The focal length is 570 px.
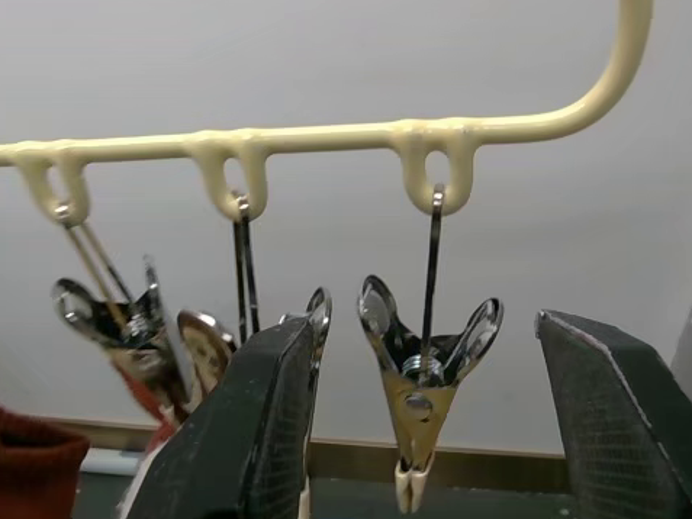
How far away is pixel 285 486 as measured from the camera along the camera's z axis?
3.03 inches

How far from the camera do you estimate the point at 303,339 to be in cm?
9.3

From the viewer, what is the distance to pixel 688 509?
0.057m

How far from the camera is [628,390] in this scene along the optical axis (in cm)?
7.0

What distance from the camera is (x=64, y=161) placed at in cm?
22.9

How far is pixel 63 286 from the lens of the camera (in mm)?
193

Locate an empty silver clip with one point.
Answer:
[424,379]

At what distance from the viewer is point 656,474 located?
0.062m

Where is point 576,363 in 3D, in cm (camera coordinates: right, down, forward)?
(3.6, 1.6, 8.7)

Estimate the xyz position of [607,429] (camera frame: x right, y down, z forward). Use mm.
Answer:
(36, 23, 75)

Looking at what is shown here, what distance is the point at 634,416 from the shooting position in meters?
0.068
